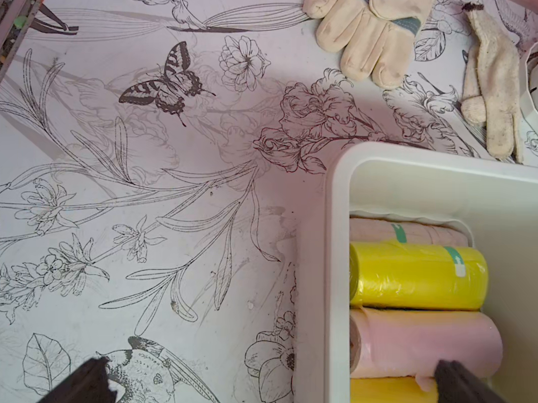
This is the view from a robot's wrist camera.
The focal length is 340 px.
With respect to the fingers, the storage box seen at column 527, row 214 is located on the right.
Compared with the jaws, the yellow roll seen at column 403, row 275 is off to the right.
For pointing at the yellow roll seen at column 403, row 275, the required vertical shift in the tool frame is down.
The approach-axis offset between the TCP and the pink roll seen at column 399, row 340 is 11.0 cm.
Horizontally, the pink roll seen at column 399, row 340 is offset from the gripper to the right.
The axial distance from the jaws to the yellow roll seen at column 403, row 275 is 14.4 cm.
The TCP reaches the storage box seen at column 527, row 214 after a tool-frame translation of 20.8 cm to the right, 5.5 cm down and 17.7 cm forward.
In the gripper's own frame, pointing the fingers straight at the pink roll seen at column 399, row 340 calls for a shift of 9.0 cm to the right and 11.5 cm down.
